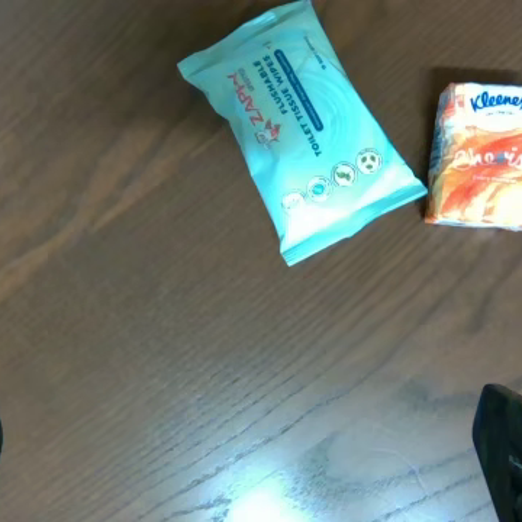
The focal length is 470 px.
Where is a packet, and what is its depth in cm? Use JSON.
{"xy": [331, 174], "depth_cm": 25.2}
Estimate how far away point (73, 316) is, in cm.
28.9
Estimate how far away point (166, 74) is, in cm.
28.7
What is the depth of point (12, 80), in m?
0.30
